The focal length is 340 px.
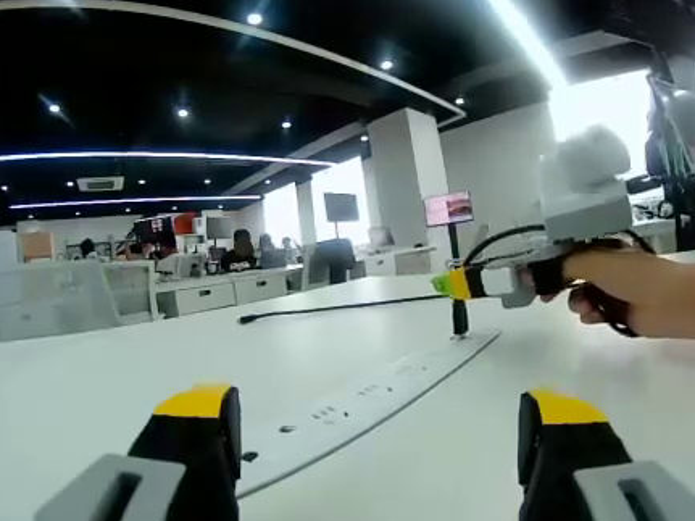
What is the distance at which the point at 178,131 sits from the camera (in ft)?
13.654

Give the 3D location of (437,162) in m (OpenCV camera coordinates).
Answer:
(1.231, -1.336, 4.401)

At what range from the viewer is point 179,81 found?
9.886 ft

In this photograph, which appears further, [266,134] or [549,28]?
[266,134]

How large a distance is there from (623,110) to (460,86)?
2.255 metres

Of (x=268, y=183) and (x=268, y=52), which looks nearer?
(x=268, y=52)

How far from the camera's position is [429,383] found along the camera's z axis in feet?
0.786

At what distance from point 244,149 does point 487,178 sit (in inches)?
158.52

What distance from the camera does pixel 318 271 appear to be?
241.6cm

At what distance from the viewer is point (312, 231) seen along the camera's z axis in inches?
253.96

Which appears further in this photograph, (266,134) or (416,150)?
(266,134)

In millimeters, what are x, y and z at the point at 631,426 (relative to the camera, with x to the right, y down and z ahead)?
(143, 92, 114)

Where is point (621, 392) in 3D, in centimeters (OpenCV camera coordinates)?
(16.5, 8.8, 14.7)

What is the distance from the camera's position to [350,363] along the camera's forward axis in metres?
0.316

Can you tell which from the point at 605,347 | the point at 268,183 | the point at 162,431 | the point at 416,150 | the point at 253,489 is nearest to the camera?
the point at 162,431

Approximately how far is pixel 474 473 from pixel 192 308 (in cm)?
208.1

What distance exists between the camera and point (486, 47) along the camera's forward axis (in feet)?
9.685

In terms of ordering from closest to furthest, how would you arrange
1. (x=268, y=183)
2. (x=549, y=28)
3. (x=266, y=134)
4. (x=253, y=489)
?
(x=253, y=489)
(x=549, y=28)
(x=266, y=134)
(x=268, y=183)

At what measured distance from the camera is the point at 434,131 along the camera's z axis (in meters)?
4.411

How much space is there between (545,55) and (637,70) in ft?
5.452

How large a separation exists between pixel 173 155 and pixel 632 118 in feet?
20.597

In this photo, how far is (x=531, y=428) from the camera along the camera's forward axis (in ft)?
0.276

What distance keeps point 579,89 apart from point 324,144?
13.552 ft
